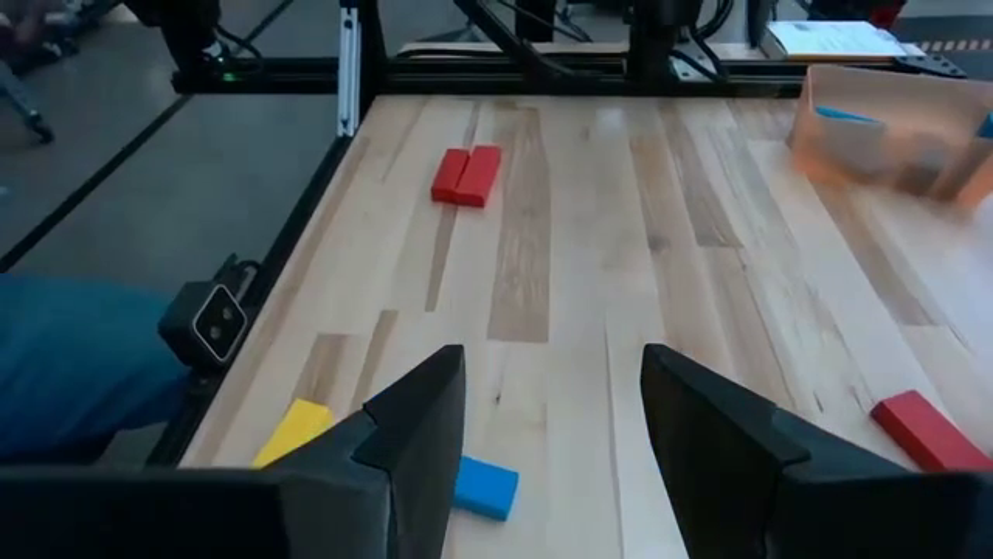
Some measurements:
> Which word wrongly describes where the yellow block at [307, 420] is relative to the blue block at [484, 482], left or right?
right
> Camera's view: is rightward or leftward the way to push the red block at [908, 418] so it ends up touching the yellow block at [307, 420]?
leftward
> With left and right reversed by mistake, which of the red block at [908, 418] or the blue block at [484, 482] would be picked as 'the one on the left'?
the red block
